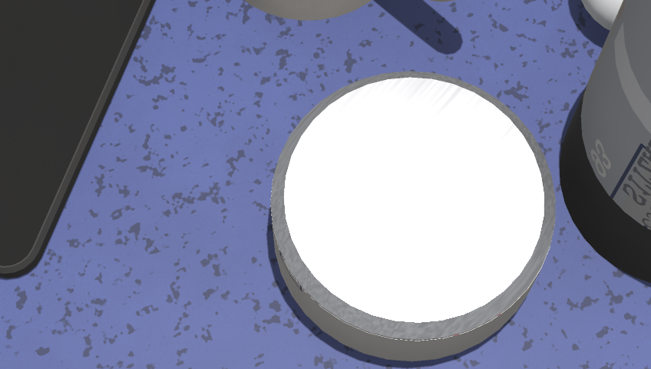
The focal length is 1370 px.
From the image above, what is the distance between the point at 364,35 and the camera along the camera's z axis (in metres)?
0.462

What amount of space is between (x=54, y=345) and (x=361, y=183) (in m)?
0.109

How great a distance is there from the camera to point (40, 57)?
0.449 meters

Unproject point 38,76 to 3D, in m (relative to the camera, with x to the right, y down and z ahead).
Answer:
(-0.094, -0.035, 0.447)

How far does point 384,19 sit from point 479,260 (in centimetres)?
10.6

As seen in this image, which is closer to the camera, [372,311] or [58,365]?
[372,311]

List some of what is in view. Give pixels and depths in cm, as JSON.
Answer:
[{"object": "can", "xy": [411, 214], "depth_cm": 40.2}]

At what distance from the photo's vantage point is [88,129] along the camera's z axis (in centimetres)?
44.1

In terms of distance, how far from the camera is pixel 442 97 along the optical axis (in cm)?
41.6

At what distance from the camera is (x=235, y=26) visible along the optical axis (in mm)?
463

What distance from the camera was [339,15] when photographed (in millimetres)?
464

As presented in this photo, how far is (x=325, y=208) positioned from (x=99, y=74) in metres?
0.096

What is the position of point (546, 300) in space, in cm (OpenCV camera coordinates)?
(6.9, 3.6, 43.0)

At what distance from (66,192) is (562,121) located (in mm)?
163

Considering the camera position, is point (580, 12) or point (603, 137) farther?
point (580, 12)

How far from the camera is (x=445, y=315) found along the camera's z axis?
0.391m

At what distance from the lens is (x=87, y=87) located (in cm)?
44.6

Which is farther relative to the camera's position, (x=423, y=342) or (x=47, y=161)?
(x=47, y=161)
